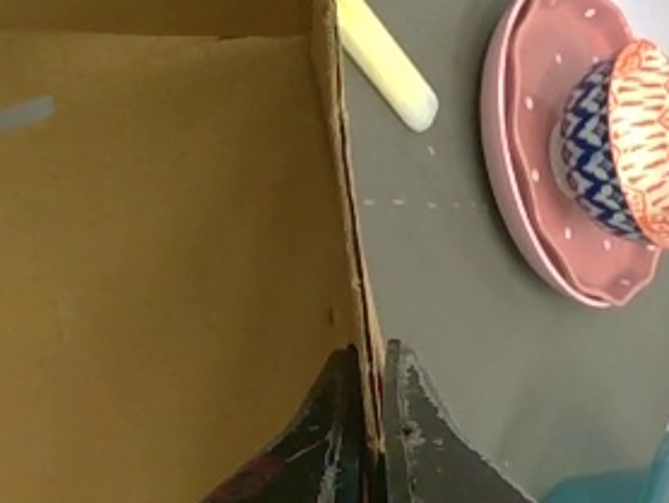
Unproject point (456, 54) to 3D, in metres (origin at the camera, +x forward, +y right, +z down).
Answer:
(0.512, 0.067, -0.108)

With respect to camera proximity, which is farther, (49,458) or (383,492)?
(49,458)

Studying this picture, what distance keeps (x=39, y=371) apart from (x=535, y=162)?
1.254 feet

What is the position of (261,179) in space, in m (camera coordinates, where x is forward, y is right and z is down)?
(0.165, -0.012, -0.013)

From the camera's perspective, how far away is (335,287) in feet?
0.533

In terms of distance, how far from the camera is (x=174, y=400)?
17.9 cm

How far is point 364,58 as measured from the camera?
0.439 meters

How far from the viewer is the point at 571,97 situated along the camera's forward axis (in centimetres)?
50.3

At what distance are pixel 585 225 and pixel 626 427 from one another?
156 mm

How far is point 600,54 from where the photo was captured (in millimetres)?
597

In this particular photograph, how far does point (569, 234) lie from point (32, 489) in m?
0.400

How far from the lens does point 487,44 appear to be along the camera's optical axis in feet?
1.763

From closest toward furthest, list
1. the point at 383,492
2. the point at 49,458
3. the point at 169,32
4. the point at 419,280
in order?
the point at 383,492 → the point at 169,32 → the point at 49,458 → the point at 419,280

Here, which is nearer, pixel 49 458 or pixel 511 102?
pixel 49 458

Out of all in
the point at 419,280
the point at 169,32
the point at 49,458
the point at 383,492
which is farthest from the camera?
the point at 419,280

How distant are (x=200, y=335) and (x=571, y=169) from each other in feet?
1.181

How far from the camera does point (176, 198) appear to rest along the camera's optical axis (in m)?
0.173

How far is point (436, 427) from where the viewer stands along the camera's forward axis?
10.8 centimetres

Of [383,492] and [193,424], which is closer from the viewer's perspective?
[383,492]

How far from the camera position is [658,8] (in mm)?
662

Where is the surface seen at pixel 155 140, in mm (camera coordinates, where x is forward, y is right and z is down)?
(172, -32, -20)

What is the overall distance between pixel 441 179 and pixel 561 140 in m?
0.073

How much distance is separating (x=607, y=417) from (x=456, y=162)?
217mm
